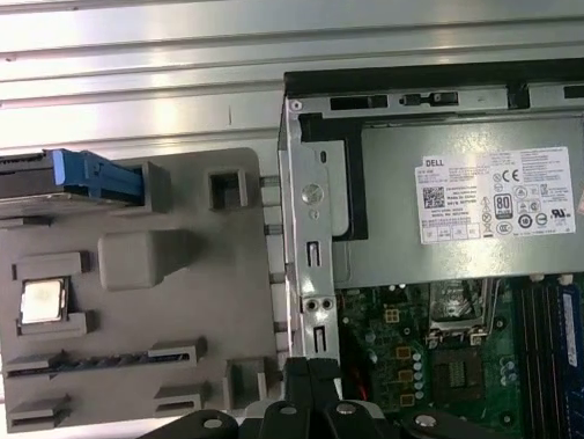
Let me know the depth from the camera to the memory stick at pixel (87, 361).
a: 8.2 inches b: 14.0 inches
b

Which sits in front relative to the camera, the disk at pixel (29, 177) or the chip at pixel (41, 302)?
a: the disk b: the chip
a

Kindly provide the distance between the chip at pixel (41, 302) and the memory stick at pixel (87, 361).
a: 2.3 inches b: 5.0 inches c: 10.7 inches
a

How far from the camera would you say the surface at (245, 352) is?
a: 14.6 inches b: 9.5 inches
a

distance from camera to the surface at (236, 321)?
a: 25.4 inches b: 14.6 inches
b

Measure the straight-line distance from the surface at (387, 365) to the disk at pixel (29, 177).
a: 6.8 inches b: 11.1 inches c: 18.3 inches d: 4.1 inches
b

